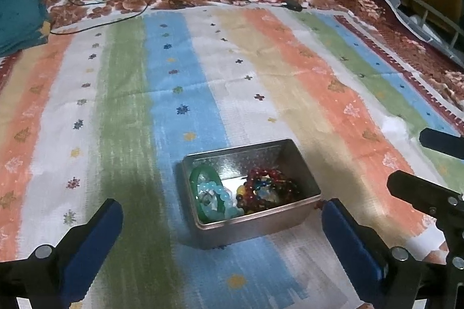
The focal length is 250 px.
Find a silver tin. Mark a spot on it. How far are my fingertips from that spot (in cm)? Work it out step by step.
Where the fingertips would meet: pixel (221, 197), depth: about 13.1 cm
Silver tin: pixel (232, 162), depth: about 31.0 cm
Ahead = object depth - fingertip depth = 31.0 - 13.1 = 17.9 cm
Right of the fingertips: about 1.3 cm
Down from the fingertips: about 0.3 cm
Total distance = sqrt(ahead^2 + right^2 + down^2) = sqrt(17.9^2 + 1.3^2 + 0.3^2) = 17.9 cm
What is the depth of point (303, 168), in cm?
28.5
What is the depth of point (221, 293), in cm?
21.8
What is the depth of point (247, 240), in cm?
27.2
